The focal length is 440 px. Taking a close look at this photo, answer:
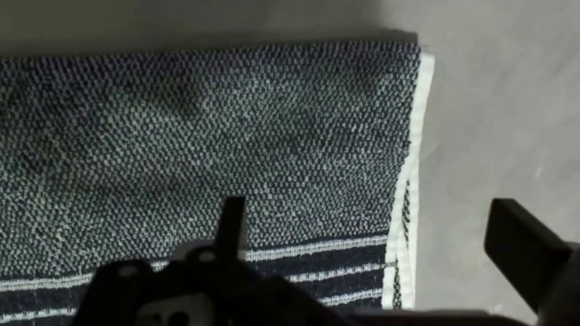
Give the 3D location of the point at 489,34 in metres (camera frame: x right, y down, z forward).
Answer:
(0.118, -0.076, 0.263)

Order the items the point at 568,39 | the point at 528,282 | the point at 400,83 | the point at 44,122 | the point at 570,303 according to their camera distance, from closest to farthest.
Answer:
the point at 570,303 < the point at 528,282 < the point at 44,122 < the point at 400,83 < the point at 568,39

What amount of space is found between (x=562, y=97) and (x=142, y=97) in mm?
258

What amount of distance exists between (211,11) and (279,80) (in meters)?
0.049

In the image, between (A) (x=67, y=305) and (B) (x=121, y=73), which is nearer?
(B) (x=121, y=73)

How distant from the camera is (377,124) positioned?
249mm

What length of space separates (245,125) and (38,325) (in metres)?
0.159

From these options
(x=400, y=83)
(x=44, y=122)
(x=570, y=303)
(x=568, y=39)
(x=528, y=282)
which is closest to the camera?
(x=570, y=303)

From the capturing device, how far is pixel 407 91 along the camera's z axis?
245 millimetres

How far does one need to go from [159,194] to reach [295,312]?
0.166 m

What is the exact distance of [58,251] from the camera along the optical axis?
0.231 metres

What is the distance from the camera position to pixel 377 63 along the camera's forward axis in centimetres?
23.6

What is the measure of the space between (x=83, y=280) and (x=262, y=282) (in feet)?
0.599

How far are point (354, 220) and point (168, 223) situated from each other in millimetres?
108

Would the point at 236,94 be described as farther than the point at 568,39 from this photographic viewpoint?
No

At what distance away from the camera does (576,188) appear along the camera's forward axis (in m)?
0.314

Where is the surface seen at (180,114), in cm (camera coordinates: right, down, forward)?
(-5.5, -2.5, 22.4)

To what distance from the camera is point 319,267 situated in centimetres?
27.5

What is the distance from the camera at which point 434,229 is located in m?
0.300

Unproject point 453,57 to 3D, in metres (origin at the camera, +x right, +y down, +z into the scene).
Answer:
(0.096, -0.063, 0.263)

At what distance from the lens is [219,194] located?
0.245 m

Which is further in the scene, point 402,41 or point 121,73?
point 402,41

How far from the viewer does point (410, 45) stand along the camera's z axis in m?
0.240
